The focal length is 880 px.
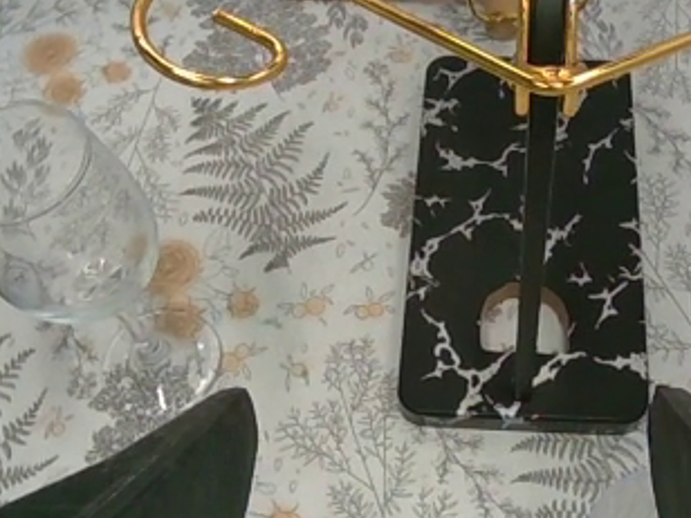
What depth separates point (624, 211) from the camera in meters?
0.529

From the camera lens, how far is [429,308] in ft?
1.677

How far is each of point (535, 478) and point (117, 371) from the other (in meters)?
0.250

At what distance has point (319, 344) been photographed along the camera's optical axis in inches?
20.83

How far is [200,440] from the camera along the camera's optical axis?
12.2cm

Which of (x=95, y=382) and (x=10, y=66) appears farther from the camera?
(x=10, y=66)

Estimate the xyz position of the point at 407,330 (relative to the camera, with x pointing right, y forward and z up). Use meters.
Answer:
(0.036, 0.505, -0.041)

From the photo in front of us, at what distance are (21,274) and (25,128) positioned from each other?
62 mm

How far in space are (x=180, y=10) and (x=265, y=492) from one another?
0.381 meters

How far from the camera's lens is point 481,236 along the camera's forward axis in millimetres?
532

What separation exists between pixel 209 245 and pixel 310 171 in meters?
0.083

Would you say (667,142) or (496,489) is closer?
(496,489)

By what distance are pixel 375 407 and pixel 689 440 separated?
39.1 centimetres

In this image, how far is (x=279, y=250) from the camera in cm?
56.7

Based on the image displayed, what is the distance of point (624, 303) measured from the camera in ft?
1.631

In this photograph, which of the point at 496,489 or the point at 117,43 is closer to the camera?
the point at 496,489

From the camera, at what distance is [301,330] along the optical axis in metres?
0.535

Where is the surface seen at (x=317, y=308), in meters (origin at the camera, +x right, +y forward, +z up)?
(-0.016, 0.542, -0.030)

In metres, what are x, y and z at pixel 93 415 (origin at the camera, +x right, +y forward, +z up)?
(-0.143, 0.523, -0.091)

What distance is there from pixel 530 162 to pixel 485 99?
27.2 cm

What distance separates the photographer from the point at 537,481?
0.470 metres

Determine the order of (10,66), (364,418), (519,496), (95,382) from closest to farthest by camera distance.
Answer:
(519,496), (364,418), (95,382), (10,66)

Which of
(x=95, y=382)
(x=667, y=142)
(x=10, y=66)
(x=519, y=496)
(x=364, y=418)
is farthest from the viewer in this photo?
(x=10, y=66)
